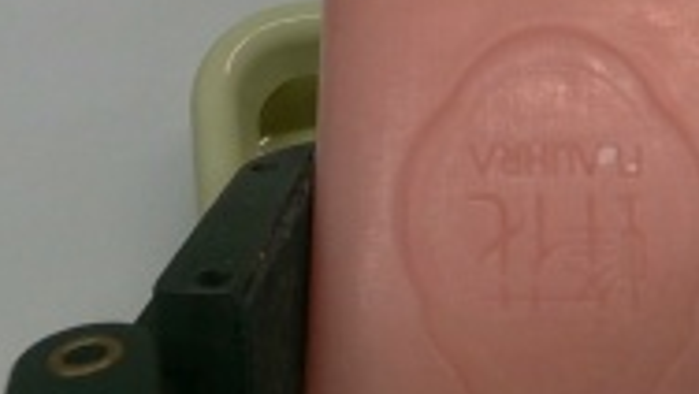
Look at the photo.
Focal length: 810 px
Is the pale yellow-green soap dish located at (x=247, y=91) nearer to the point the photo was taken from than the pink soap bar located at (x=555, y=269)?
no
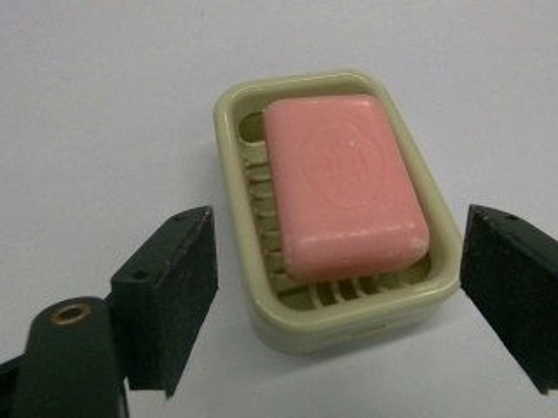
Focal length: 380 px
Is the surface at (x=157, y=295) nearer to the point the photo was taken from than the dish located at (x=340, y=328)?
yes
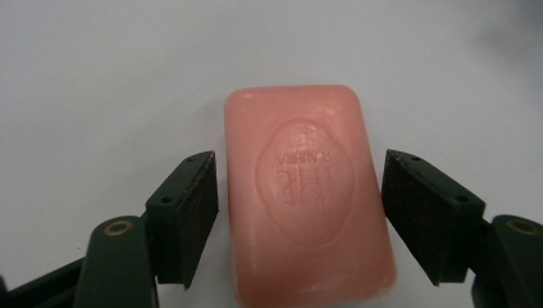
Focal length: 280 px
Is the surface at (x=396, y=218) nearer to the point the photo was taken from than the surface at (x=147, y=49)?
yes
